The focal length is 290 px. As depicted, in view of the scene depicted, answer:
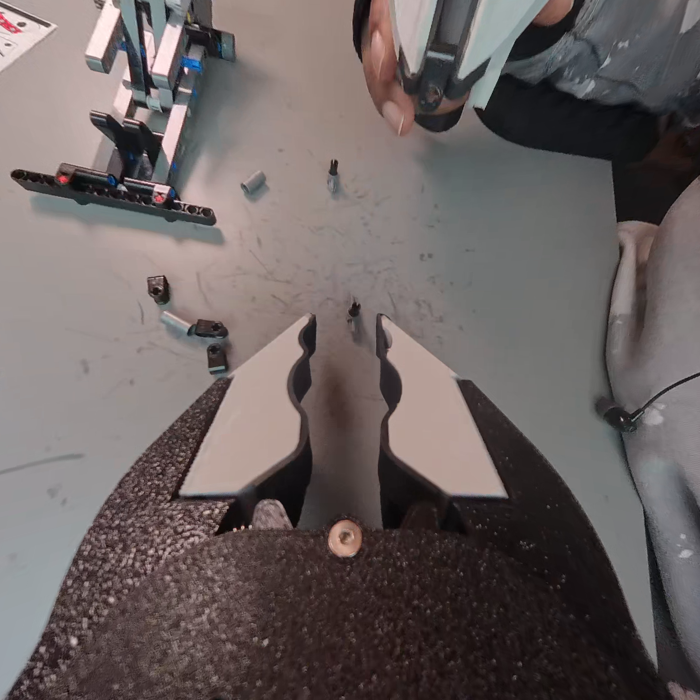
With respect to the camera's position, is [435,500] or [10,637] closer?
[435,500]

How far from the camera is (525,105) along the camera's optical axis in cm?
23.9

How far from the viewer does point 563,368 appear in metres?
0.191

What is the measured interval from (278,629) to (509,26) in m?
0.158

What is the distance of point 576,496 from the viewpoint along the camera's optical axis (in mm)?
167

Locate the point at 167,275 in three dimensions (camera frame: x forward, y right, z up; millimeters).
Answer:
(167, -104, 42)

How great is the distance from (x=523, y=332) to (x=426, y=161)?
0.150 metres

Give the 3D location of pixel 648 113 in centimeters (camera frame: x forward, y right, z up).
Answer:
(26.1, 26.6, 21.0)

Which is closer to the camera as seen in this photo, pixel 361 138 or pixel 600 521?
pixel 600 521

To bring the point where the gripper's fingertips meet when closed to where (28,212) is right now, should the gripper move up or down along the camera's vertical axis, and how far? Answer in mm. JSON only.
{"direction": "up", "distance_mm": 62}

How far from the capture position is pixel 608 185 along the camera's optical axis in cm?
25.5

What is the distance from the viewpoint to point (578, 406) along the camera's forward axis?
184mm

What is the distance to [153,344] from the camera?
15.4cm

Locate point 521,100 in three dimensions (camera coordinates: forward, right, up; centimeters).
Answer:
(24.0, 14.0, 20.4)

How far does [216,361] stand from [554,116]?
321mm

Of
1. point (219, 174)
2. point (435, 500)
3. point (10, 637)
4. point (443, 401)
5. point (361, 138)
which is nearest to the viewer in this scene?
point (435, 500)

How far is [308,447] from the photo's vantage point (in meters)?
0.078

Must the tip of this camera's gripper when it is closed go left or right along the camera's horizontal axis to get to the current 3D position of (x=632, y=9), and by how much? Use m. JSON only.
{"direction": "right", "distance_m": 0.190}

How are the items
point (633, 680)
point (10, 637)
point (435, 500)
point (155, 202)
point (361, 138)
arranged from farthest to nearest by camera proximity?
point (361, 138), point (155, 202), point (10, 637), point (435, 500), point (633, 680)

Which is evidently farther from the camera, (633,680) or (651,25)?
(651,25)

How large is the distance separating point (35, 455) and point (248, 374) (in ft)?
0.393

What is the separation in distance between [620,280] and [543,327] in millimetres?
80

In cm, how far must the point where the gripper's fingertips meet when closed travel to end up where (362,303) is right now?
3.4

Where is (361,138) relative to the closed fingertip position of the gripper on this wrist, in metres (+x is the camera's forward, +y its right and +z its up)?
(0.072, 0.009, 0.148)

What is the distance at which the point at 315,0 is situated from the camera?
0.266 metres

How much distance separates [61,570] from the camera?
0.121 metres

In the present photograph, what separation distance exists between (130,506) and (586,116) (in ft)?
1.251
